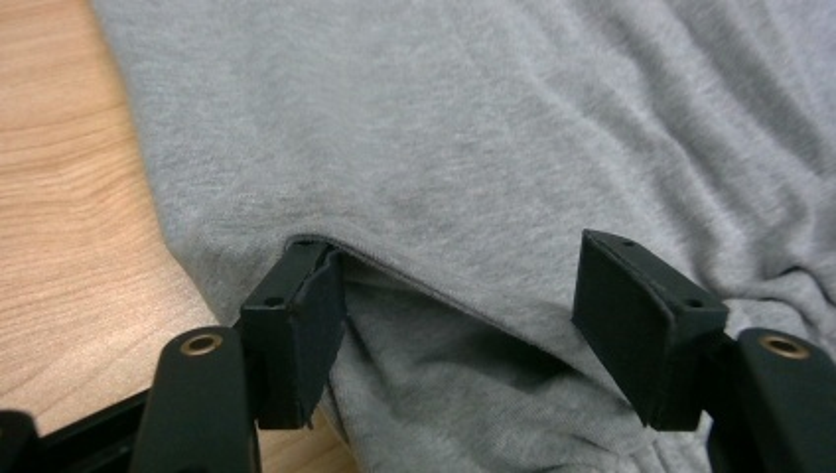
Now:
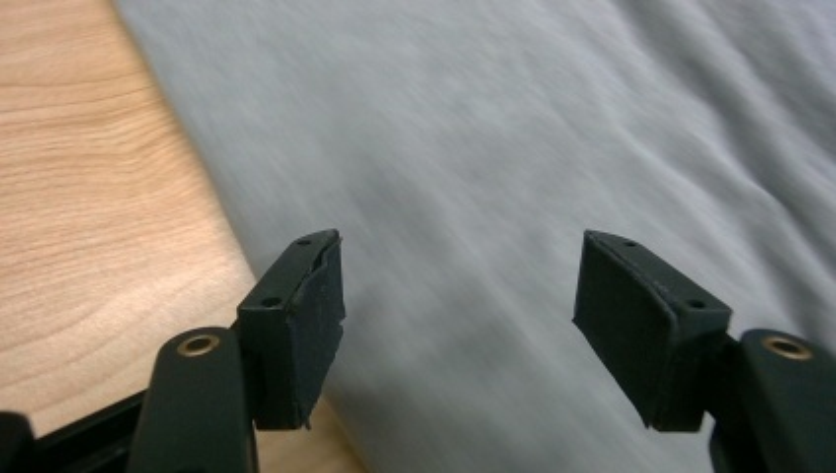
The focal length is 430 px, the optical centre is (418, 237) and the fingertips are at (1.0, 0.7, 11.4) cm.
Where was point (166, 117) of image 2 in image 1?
[125, 158]
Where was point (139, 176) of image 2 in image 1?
[92, 223]
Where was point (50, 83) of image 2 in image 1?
[2, 129]
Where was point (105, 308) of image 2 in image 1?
[50, 368]
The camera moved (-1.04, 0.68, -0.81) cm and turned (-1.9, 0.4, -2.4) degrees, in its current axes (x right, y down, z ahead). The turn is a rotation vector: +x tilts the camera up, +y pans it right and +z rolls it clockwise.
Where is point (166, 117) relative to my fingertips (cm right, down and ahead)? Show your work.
Same point in image 1: (125, 158)
Lens distortion: small
Corrected for the turn = (125, 158) rotated by (1.9, -0.4, 2.4) degrees = (122, 130)
Disparity in x = 122 - 166 = -44 px
Pixels from centre = 122 - 418 = -296 px
Depth = (focal length * move right - pixels from centre * move ahead) / disparity = (430 * (-1.04) - (-296) * (-0.81)) / (-44) = (-447.2 - 239.76) / (-44) = -686.96 / (-44) = 15.6 cm
Right of the camera = (x - centre x) * depth / focal length = (166 - 418) * 15.6 / 430 = -9.1 cm
Down from the camera = (y - centre y) * depth / focal length = (117 - 237) * 15.6 / 430 = -4.4 cm
Offset = (right, down, depth) - fingertips = (-9.1, -4.4, 15.6) - (1.0, 0.7, 11.4) = (-10.1, -5.1, 4.2) cm
Between the fingers? no
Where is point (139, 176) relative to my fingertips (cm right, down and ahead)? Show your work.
Same point in image 1: (92, 223)
Lens distortion: small
Corrected for the turn = (92, 223) rotated by (1.9, -0.4, 2.4) degrees = (88, 195)
Disparity in x = 88 - 139 = -51 px
Pixels from centre = 88 - 418 = -330 px
Depth = (focal length * move right - pixels from centre * move ahead) / disparity = (430 * (-1.04) - (-330) * (-0.81)) / (-51) = (-447.2 - 267.3) / (-51) = -714.5 / (-51) = 14.0 cm
Right of the camera = (x - centre x) * depth / focal length = (139 - 418) * 14.0 / 430 = -9.1 cm
Down from the camera = (y - centre y) * depth / focal length = (176 - 237) * 14.0 / 430 = -2.0 cm
Offset = (right, down, depth) - fingertips = (-9.1, -2.0, 14.0) - (1.0, 0.7, 11.4) = (-10.1, -2.7, 2.6) cm
Between the fingers? no
